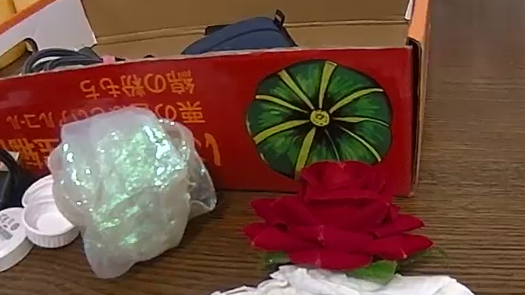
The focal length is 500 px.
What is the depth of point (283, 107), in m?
0.195
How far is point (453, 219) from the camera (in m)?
0.205
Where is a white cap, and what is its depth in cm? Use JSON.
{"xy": [1, 244], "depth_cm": 20.3}
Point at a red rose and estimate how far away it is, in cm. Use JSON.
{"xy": [344, 223], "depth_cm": 16.3}
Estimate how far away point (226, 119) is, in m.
0.204
